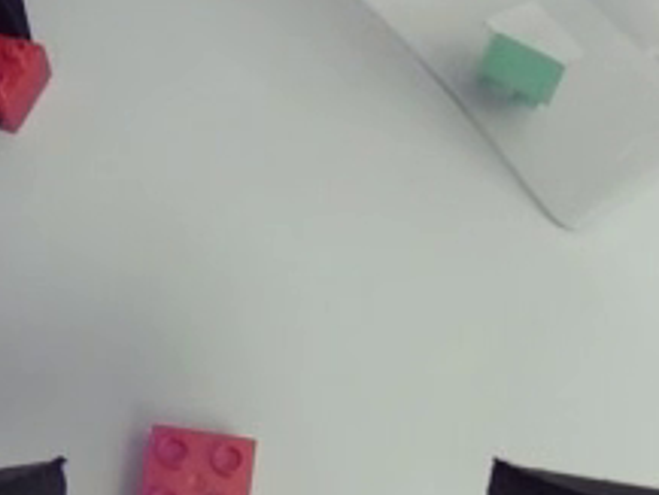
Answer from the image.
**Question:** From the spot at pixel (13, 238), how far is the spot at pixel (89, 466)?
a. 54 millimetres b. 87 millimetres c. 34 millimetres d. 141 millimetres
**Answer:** b. 87 millimetres

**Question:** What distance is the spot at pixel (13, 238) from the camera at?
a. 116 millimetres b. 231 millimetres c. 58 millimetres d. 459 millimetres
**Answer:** b. 231 millimetres

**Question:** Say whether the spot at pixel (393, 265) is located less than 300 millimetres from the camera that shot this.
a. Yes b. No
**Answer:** a. Yes

